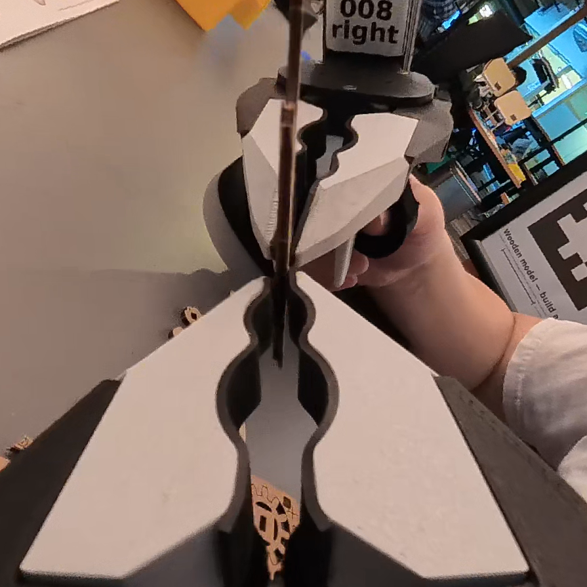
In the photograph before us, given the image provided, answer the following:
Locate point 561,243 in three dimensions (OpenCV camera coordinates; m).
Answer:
(0.380, -0.067, 0.759)

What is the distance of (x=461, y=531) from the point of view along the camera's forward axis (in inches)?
2.65

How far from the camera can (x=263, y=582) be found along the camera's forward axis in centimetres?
18.2

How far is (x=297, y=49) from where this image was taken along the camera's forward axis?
0.13 meters

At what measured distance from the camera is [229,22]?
52.1 centimetres

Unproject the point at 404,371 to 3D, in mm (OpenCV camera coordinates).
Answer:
(21, 15, 97)

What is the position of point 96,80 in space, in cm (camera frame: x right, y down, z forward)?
(-10.2, -10.9, 28.0)

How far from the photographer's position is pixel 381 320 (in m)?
0.38

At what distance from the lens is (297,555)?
0.20m

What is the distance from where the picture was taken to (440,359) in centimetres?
40.1

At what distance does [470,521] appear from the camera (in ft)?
0.23

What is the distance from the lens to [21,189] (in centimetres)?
20.0
